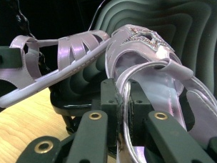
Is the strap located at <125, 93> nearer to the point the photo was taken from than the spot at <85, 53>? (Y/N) Y.
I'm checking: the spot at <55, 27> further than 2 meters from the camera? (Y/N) N.
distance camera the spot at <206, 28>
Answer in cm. 21 centimeters.
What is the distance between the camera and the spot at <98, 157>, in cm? 5 centimeters.
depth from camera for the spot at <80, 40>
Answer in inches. 8 inches.
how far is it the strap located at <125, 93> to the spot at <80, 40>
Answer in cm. 12 centimeters.
